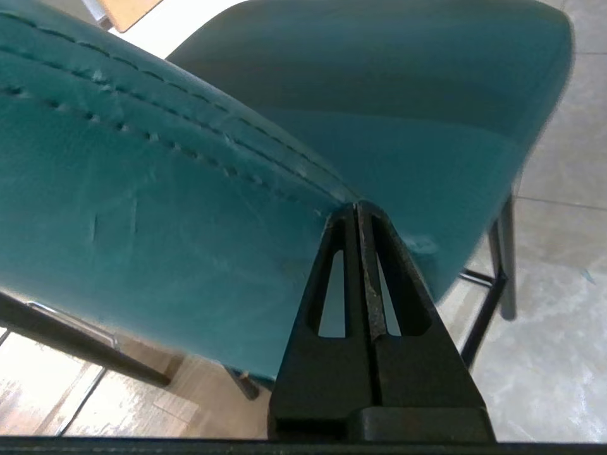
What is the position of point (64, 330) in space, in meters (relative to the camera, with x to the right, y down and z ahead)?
(-0.385, 0.167, 0.670)

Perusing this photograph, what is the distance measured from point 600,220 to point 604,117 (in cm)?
33.2

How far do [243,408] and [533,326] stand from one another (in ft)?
1.91

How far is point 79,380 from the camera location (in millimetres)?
976

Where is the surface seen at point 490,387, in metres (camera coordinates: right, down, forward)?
(0.328, 0.281, 0.691)

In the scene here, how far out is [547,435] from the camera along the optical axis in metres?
0.62

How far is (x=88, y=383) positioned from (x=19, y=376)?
8.59 inches

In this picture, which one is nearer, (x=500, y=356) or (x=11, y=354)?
(x=500, y=356)

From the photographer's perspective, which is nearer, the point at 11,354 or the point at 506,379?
the point at 506,379

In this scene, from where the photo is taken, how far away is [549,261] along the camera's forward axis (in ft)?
2.62

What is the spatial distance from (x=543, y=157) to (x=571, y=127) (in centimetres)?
12.5

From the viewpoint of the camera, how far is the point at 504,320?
75.4 centimetres

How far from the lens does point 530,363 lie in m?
0.70

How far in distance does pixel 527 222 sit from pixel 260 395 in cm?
67.9

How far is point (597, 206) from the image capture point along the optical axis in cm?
84.0

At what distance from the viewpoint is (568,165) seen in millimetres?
924

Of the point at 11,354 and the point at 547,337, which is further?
the point at 11,354

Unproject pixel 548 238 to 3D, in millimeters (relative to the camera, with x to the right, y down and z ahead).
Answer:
(519, 23, 831)

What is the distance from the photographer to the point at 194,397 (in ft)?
2.82

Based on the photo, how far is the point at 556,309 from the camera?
2.423 feet

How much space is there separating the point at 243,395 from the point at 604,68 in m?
1.25
